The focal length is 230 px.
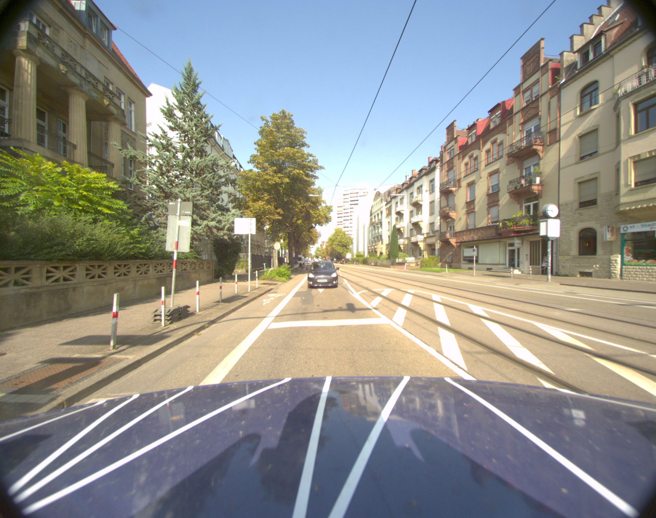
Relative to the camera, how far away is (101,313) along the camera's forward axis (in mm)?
6647

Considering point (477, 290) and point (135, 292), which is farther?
point (477, 290)

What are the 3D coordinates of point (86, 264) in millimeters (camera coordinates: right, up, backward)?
(-6591, -70, -6264)

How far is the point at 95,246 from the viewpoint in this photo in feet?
21.3

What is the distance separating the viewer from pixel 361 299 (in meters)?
9.12

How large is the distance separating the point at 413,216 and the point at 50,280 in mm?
45394

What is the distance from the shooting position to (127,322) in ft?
19.4

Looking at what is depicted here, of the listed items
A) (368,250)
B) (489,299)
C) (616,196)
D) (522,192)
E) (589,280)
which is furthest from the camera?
(368,250)

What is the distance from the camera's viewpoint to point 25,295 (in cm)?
494

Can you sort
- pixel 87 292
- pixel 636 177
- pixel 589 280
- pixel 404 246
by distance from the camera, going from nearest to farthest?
pixel 87 292
pixel 636 177
pixel 589 280
pixel 404 246

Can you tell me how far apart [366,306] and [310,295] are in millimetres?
3610

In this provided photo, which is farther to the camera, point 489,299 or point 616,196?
point 616,196

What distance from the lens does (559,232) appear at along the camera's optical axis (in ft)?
49.2

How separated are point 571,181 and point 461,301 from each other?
1801 centimetres

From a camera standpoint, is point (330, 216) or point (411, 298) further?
point (330, 216)

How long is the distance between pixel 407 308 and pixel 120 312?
342 inches

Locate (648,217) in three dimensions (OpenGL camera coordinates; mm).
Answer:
(18531, 2541, -13388)

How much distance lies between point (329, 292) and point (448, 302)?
5.33 metres

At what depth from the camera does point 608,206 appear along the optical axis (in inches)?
605

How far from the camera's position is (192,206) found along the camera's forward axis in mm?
11089

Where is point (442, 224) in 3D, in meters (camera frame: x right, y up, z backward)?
(16.89, 5.60, -34.48)

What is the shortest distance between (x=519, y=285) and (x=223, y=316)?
17.8 meters

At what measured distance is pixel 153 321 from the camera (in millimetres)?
6037
